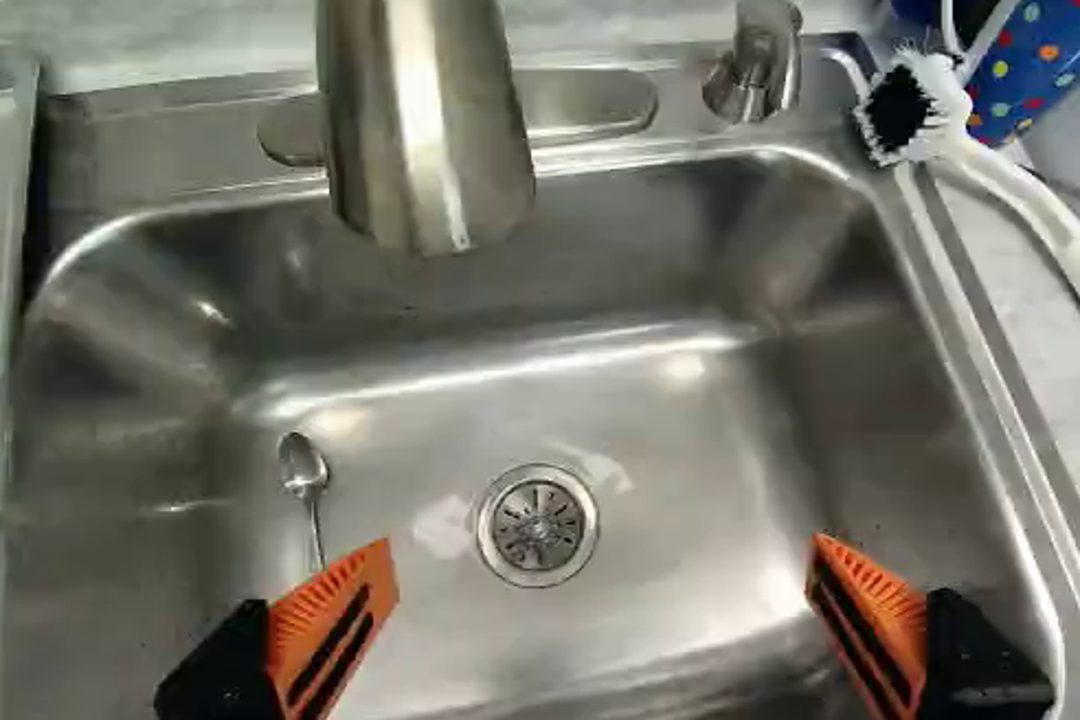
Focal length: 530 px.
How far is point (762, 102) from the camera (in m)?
0.370
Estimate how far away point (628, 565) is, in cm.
48.2
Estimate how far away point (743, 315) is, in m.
0.520
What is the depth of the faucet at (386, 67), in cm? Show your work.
Actual size ~ 4.7 cm
Endpoints: (319, 72), (510, 59)
Apparent size = sqrt((510 - 319)**2 + (72 - 59)**2) = 191 px
Distance = focal length * actual size / apparent size = 530 * 4.7 / 191 = 13.0 cm
